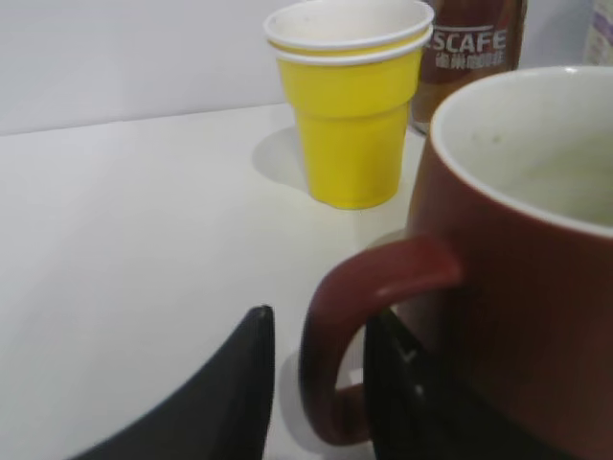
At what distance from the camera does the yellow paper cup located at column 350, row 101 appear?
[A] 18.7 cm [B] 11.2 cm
[A] 18.7 cm
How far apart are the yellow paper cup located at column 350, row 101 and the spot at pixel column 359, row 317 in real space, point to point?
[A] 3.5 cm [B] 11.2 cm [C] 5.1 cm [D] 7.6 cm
[B] 11.2 cm
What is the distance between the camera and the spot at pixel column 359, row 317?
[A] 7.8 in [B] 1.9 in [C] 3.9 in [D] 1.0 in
[C] 3.9 in
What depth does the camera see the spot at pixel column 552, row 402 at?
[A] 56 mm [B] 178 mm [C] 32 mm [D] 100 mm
[D] 100 mm
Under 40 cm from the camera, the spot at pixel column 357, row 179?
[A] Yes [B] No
[A] Yes
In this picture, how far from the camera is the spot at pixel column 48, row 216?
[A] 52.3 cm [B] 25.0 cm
[B] 25.0 cm
